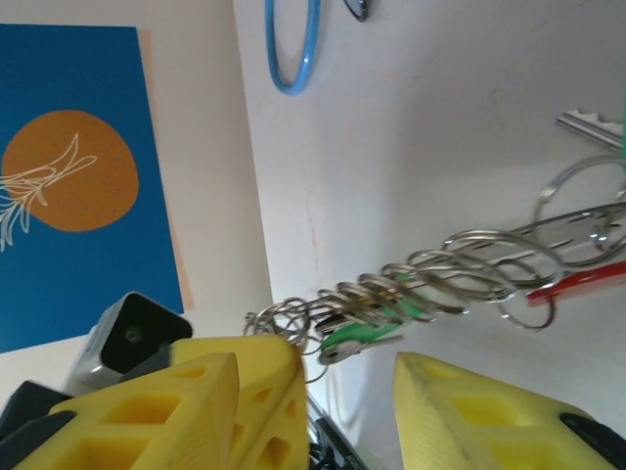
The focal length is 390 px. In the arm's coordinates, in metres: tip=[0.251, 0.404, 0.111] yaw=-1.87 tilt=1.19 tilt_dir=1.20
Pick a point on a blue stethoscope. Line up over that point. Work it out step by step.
Blue stethoscope: pixel (311, 22)
Spot straight below the gripper: (595, 291)
Offset right in the image ≈ -0.217 m
Offset up in the image ≈ 0.100 m
Image right, in the arm's axes = (cos(yaw), sin(yaw)) = (cos(-1.87), sin(-1.87)) = (-0.295, -0.956)
Image up, in the arm's axes = (-sin(yaw), cos(yaw)) = (0.956, -0.295)
Move = offset right × image right + offset up × image up = -0.217 × (-0.295, -0.956) + 0.100 × (0.956, -0.295) = (0.160, 0.178) m
Goal = tip + move = (0.251, 0.404) + (0.160, 0.178) = (0.411, 0.582) m
Distance to move = √(0.160² + 0.178²) = 0.239 m
Lined up before the move (within 0.02 m)? 0.239 ≥ 0.02, so no
